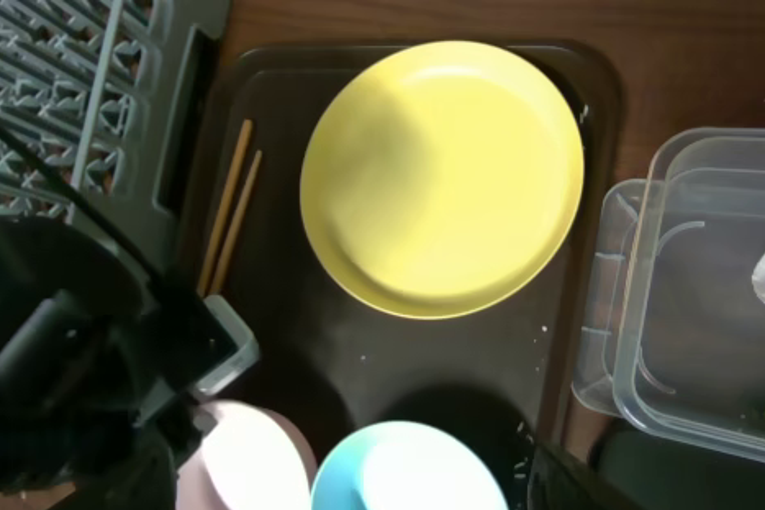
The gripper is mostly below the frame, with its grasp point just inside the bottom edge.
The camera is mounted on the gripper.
Up or down in the image to point at the thin wooden chopstick located at column 246, row 123? Tell me briefly.
Shift up.
Is the thin wooden chopstick located at column 246, row 123 on the left or right of the gripper as seen in the photo? Tell me briefly.
Going by the photo, left.
